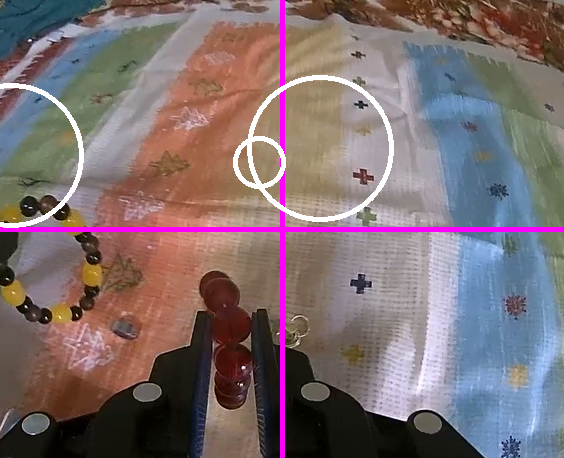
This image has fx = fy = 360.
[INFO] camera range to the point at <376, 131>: 37 centimeters.
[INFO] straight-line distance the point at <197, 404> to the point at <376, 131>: 35 centimeters.
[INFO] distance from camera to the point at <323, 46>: 47 centimeters.
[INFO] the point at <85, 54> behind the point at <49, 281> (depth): 25 centimeters.
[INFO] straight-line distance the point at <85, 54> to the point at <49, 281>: 45 centimeters.
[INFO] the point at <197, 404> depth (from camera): 8 centimeters.
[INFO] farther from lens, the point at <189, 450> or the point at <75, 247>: The point at <75, 247>.
